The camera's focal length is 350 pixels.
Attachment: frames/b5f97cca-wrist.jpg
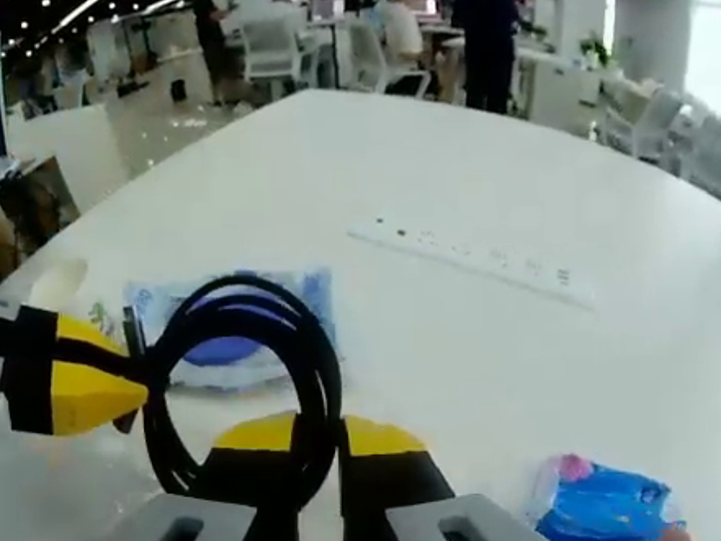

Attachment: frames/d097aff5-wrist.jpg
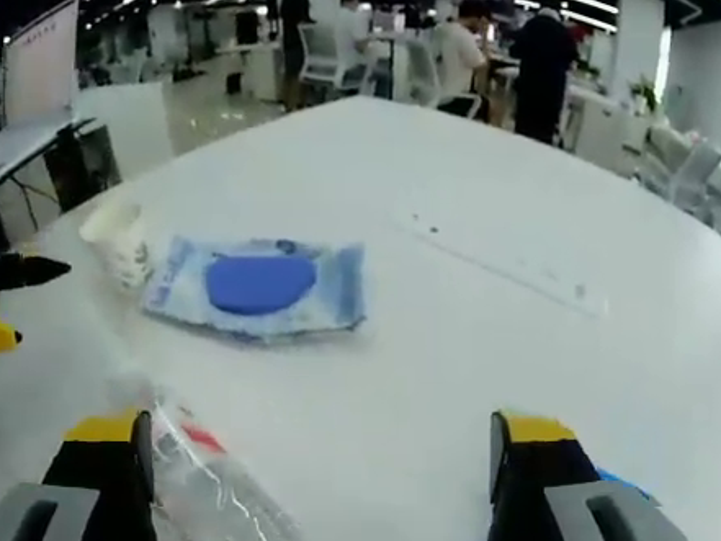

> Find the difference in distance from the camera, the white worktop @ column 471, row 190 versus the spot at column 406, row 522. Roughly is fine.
approx. 0.3 m
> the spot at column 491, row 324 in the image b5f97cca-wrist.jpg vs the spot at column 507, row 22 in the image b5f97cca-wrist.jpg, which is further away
the spot at column 507, row 22 in the image b5f97cca-wrist.jpg
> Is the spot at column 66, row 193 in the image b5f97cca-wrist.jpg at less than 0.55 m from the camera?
no
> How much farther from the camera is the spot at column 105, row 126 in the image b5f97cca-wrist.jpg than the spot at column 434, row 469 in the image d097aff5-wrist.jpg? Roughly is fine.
1.2 m
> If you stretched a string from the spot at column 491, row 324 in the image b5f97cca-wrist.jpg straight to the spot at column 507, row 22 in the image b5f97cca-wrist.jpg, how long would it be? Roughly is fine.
approx. 2.4 m
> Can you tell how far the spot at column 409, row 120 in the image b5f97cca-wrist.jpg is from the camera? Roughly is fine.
approx. 0.7 m
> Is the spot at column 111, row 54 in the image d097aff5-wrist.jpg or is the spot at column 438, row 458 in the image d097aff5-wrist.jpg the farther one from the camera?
the spot at column 111, row 54 in the image d097aff5-wrist.jpg
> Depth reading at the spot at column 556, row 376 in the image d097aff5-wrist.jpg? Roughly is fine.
approx. 0.3 m
